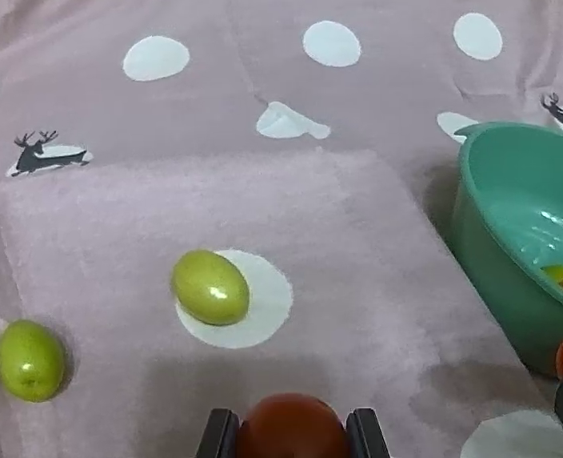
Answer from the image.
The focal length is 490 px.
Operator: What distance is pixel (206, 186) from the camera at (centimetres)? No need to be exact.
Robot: The depth is 32 cm.
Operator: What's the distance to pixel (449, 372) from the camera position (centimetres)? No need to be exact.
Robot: Approximately 24 cm.
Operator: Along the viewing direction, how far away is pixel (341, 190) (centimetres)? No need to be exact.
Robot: Estimated at 34 cm.
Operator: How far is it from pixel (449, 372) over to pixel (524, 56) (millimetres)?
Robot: Approximately 506 mm.
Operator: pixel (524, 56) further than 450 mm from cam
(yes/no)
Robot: Yes
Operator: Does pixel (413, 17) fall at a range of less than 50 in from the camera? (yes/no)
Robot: Yes
